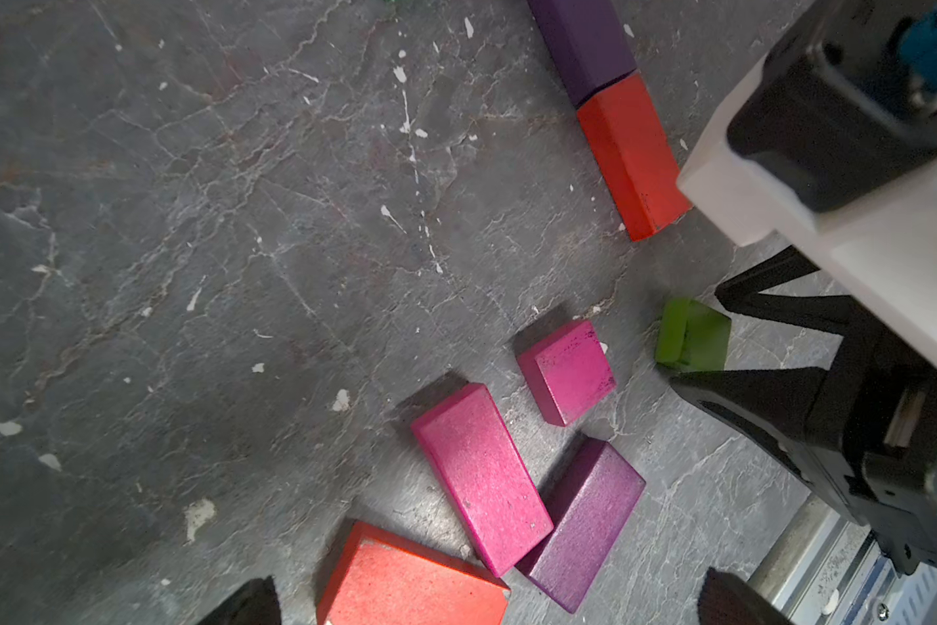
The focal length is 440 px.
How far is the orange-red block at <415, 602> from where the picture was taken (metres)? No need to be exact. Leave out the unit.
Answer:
0.15
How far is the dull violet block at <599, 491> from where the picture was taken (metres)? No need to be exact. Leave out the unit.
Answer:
0.18
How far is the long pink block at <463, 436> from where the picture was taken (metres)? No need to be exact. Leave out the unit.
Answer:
0.16
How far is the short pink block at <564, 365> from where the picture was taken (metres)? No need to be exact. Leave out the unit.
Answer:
0.17
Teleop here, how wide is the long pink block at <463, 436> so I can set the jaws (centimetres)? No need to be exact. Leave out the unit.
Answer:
3
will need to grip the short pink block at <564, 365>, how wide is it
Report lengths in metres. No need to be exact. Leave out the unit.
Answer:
0.03
